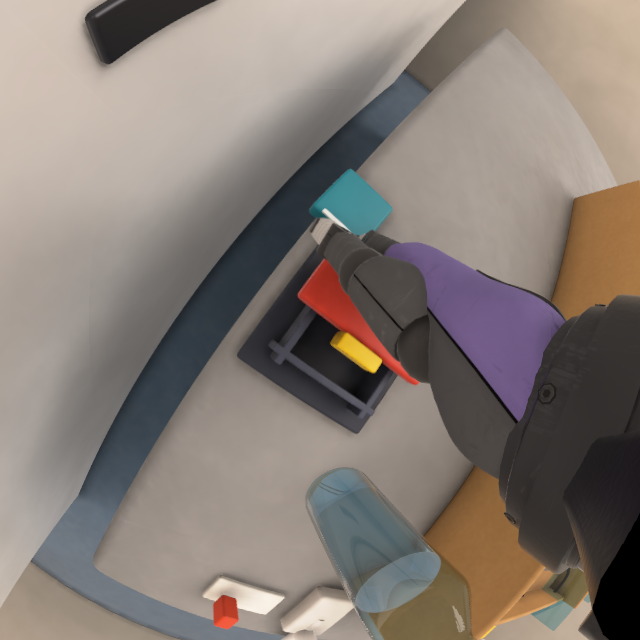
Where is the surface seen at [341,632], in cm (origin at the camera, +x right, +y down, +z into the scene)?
(3.3, 47.5, 26.3)

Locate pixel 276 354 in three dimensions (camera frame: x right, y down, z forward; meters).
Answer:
(-0.031, 0.025, 0.210)

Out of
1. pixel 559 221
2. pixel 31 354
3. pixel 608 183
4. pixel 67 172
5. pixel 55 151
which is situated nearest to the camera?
pixel 55 151

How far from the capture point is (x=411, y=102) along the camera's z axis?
1.112 m

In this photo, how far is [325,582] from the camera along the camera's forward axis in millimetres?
254

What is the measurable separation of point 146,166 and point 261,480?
1.005 ft

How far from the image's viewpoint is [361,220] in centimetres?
23.8

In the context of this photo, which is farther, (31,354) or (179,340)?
(179,340)

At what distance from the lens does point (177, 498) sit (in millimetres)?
212

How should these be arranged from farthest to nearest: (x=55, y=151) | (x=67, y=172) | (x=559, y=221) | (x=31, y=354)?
(x=559, y=221), (x=31, y=354), (x=67, y=172), (x=55, y=151)

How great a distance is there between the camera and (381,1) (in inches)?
9.90

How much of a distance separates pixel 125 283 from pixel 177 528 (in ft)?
1.026

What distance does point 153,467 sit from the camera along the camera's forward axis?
209 mm

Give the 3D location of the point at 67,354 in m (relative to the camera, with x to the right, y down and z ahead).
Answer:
(-0.320, 0.044, 0.274)

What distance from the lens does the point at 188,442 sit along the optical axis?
0.713ft

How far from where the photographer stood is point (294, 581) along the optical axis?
0.243 metres

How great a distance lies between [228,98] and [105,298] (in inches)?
11.07

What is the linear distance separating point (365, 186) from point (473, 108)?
272 mm

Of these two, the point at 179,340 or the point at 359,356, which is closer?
the point at 359,356

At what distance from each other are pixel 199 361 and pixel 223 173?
65.0 cm

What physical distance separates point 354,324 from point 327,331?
4.5 centimetres

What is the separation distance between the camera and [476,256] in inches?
11.75

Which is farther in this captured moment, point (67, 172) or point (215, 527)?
point (215, 527)
